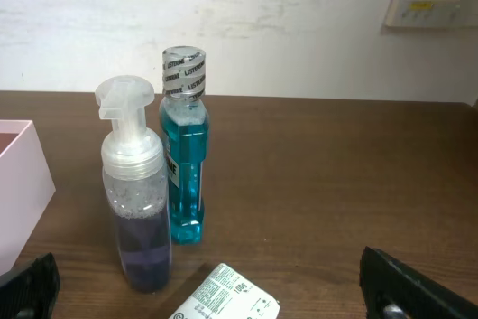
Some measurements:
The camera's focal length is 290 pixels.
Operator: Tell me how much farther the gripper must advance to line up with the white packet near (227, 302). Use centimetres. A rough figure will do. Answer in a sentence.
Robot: Counting only the direction the gripper points, the white packet near (227, 302) is ahead of the jaw tips by 8 centimetres.
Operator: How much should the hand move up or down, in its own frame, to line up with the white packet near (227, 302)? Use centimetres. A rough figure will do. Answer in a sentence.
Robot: The gripper's vertical error to the white packet near (227, 302), expressed in its own frame, is 11 centimetres down.
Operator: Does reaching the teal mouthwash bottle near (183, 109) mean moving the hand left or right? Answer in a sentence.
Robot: Relative to the gripper, the teal mouthwash bottle near (183, 109) is on the left.
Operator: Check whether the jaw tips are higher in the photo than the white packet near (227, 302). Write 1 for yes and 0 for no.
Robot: 1.
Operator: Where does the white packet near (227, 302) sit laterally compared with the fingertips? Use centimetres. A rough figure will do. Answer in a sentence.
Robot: The left/right displacement of the white packet near (227, 302) relative to the tool tip is 2 centimetres right.
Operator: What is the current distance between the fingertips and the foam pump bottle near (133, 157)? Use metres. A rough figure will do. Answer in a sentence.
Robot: Right now, the foam pump bottle near (133, 157) is 0.10 metres from the gripper tips.
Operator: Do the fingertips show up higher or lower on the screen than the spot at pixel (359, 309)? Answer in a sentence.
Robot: The fingertips are higher in the 2D image.
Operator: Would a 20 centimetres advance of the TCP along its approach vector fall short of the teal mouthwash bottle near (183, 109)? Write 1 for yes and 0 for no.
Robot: 0
